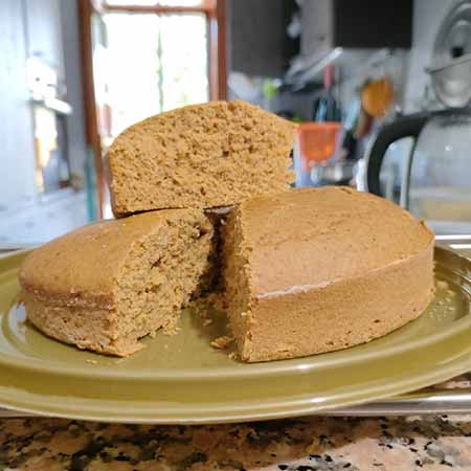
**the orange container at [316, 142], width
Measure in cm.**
15.2

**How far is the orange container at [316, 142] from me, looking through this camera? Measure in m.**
2.670

